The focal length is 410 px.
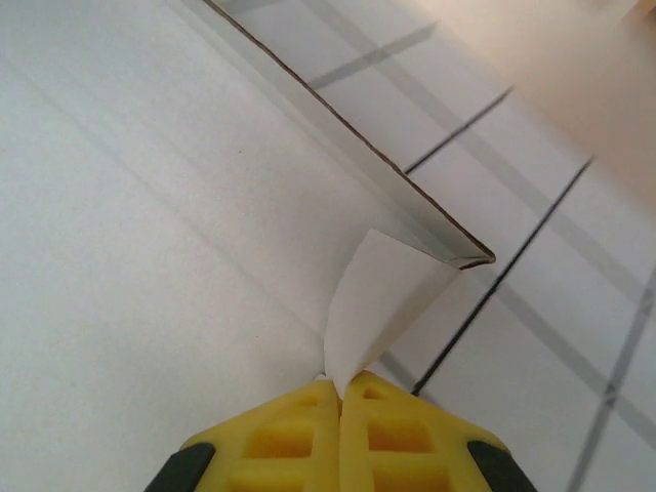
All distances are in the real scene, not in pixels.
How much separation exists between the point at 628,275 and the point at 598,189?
0.283 ft

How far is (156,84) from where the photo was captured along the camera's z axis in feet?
0.877

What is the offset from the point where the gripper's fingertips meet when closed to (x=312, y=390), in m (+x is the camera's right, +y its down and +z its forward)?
(-0.005, -0.006, -0.010)

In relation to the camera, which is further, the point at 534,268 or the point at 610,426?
the point at 534,268

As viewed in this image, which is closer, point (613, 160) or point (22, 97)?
point (22, 97)

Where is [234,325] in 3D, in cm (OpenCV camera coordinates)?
(-4.8, 3.9, 20.9)

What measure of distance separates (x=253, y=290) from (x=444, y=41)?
331 mm

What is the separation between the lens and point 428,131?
328 mm

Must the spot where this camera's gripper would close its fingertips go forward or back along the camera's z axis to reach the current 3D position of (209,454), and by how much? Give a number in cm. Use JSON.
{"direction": "back", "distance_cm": 3.2}

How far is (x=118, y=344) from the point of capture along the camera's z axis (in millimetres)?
188

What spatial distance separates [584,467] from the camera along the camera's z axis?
231 mm

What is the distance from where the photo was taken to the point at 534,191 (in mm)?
334

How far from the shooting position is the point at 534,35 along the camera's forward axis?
1.159 feet

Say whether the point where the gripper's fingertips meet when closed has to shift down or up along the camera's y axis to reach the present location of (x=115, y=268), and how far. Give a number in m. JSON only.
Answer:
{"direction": "up", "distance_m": 0.025}

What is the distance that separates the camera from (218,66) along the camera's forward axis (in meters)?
0.292

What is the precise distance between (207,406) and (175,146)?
155 millimetres

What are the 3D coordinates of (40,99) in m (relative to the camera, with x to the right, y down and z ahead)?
(-0.169, -0.088, 0.236)

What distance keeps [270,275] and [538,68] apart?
0.318m

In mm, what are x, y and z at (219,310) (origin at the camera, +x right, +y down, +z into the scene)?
(-56, 31, 210)

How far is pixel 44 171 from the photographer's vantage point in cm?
21.6

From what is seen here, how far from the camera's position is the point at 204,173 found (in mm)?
246

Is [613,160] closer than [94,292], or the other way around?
[94,292]

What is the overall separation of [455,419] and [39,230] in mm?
217

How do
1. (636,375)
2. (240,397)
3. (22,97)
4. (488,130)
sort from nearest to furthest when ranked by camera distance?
(240,397)
(22,97)
(636,375)
(488,130)

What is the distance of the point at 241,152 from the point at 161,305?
0.369 ft

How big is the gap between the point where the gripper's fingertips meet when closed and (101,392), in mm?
136

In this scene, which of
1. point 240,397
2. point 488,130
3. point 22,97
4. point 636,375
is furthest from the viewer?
point 488,130
